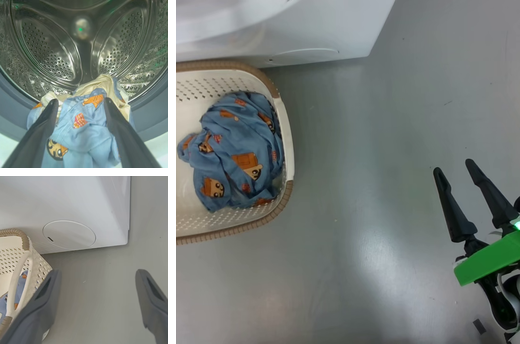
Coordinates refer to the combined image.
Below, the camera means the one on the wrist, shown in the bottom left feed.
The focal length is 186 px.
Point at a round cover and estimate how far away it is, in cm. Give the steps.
Pixel: (68, 234)
Opposite edges: (42, 229), (95, 241)
Apparent span = sqrt((95 - 42)^2 + (241 - 229)^2) = 54 px
Real span: about 10.7 cm
Distance from the camera = focal length * real span / apparent span = 186 * 10.7 / 54 = 36.9 cm
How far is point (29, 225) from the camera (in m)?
0.352
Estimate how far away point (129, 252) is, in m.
0.393
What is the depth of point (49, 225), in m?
0.348
